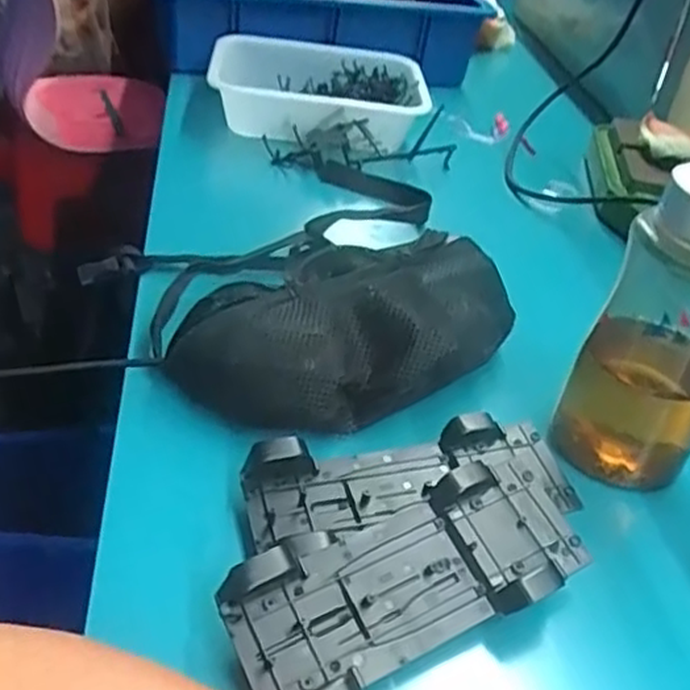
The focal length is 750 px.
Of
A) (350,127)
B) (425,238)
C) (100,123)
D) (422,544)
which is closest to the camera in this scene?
(422,544)

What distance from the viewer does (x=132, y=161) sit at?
53.12 inches

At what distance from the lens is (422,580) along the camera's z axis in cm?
39.2

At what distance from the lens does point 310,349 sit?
0.488 metres

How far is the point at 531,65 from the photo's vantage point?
126.2cm

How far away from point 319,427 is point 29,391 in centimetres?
70.5

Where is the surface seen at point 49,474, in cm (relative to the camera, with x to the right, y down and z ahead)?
(-41.3, 18.1, 104.3)

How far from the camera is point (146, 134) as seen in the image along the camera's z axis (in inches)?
50.56

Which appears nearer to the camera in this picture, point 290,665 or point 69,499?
point 290,665

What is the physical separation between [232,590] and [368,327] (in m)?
0.204

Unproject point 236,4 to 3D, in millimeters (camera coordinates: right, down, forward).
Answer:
(-129, -405, 892)

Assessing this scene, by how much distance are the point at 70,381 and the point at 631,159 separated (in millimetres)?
771

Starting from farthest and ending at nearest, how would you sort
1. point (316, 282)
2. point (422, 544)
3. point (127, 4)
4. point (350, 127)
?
point (127, 4), point (350, 127), point (316, 282), point (422, 544)

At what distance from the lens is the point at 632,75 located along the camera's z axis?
85.9 centimetres

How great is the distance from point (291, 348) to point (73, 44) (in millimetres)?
1514

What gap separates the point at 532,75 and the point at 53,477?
996 millimetres

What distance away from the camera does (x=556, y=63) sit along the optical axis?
4.589 feet

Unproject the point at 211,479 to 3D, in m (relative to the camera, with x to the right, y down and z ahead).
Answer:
(-0.081, 0.081, 0.451)

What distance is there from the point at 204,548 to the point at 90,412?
0.671 m

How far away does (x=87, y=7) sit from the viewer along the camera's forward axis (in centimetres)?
157.6

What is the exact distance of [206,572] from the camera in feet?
1.335

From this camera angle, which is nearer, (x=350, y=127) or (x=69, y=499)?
(x=350, y=127)

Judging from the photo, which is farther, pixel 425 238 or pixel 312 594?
pixel 425 238
